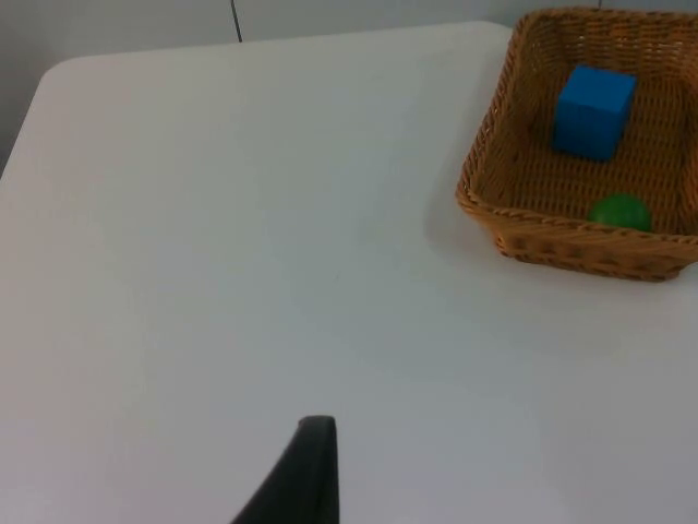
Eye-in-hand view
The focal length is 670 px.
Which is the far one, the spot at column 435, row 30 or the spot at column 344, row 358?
the spot at column 435, row 30

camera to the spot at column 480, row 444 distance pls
0.425 m

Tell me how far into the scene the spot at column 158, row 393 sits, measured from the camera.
0.466 m

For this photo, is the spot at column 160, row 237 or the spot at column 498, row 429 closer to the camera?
the spot at column 498, row 429

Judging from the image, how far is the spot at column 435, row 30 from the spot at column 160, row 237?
0.390 m

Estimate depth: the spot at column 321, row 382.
0.463 m

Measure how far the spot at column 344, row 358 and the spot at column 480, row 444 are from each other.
0.111 m

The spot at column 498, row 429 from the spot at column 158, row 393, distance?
0.231 m

